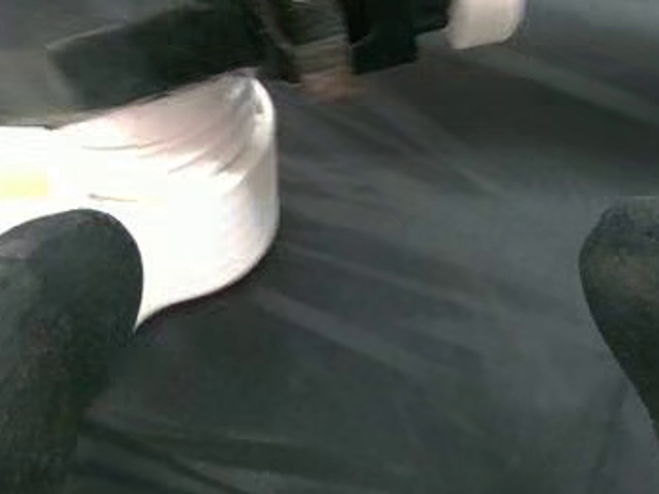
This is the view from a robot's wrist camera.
- range the spot at pixel <2, 466> to the spot at pixel <567, 163> (millimeters): 145
- how much farther the spot at pixel <177, 402> is than the spot at pixel <2, 466> (millimeters): 79
- direct distance the spot at pixel <83, 2>–the spot at pixel <76, 200> (millimeters): 58
- closer: the spot at pixel <488, 362> or the spot at pixel <10, 119>: spot at pixel <10, 119>
- closer: the spot at pixel <76, 200> or the spot at pixel <567, 163>: spot at pixel <76, 200>
- the spot at pixel <83, 2> z distance from camera (millimeters): 93
